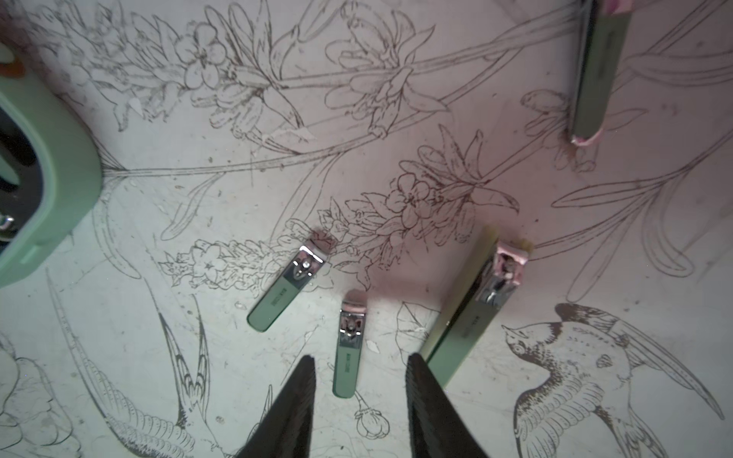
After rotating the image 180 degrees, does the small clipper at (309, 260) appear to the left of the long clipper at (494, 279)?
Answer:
no
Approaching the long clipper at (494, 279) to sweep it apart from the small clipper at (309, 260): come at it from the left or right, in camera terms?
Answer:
left
